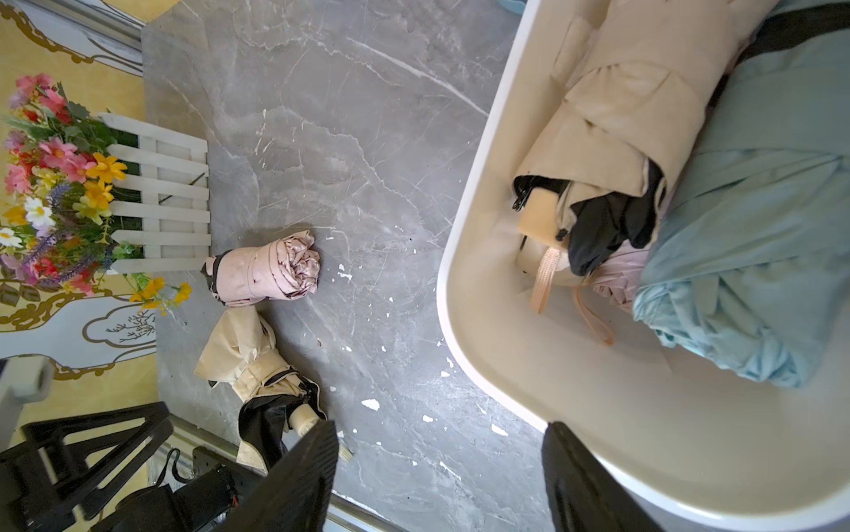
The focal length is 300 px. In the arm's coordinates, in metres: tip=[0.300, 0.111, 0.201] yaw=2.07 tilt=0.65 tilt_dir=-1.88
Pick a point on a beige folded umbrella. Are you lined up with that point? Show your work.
Beige folded umbrella: at (621, 115)
Spot straight below the gripper: (491, 374)
Offset right in the picture: about 0.055 m
Offset up in the picture: about 0.115 m
Picture right, in the arm's axes = (cos(yaw), sin(yaw)) = (cos(2.07), sin(2.07)) = (-0.479, 0.878)
Picture up, in the arm's axes = (-sin(yaw), cos(yaw)) = (-0.878, -0.479)
Move = offset right * picture right + offset up * picture up = 0.055 * (-0.479, 0.878) + 0.115 * (-0.878, -0.479) = (-0.127, -0.007) m
New position = tip + move = (0.300, 0.111) + (-0.127, -0.007) = (0.173, 0.104) m
Distance to move = sqrt((-0.127)^2 + (-0.007)^2) = 0.127 m
Lined up (within 0.02 m)? 0.127 >= 0.02, so no
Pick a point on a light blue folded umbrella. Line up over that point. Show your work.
Light blue folded umbrella: at (758, 231)
Spot straight below the gripper: (491, 374)
Offset right in the picture: about 0.104 m
Offset up in the picture: about 0.065 m
Picture right, in the arm's axes = (cos(yaw), sin(yaw)) = (cos(2.07), sin(2.07)) = (-0.479, 0.878)
Picture up, in the arm's axes = (-sin(yaw), cos(yaw)) = (-0.878, -0.479)
Move = offset right * picture right + offset up * picture up = 0.104 * (-0.479, 0.878) + 0.065 * (-0.878, -0.479) = (-0.107, 0.060) m
New position = tip + move = (0.300, 0.111) + (-0.107, 0.060) = (0.193, 0.171) m
Distance to move = sqrt((-0.107)^2 + 0.060^2) = 0.123 m
Already lined up (within 0.02 m)? 0.123 >= 0.02, so no
